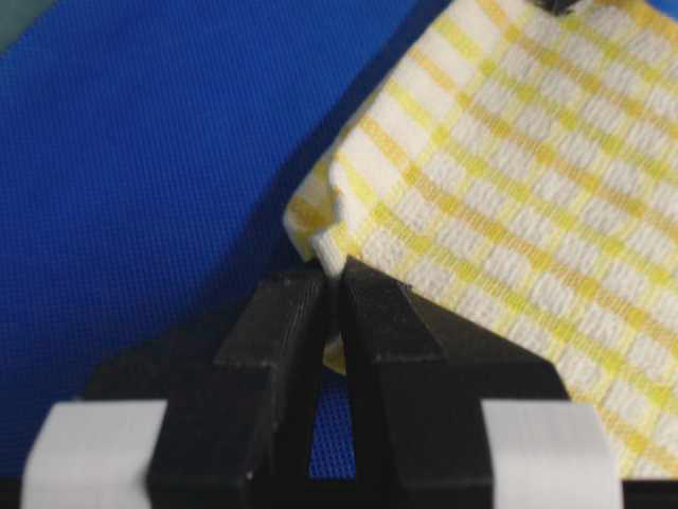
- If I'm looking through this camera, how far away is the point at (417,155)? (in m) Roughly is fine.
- Roughly 0.17m.
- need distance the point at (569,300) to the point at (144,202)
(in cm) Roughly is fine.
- That's roughly 11cm.
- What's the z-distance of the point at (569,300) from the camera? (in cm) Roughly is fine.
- I'd say 16cm.
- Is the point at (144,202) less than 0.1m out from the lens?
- No
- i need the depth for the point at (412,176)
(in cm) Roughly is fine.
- The camera is 17cm from the point at (412,176).
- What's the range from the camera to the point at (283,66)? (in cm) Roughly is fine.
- The depth is 18cm.
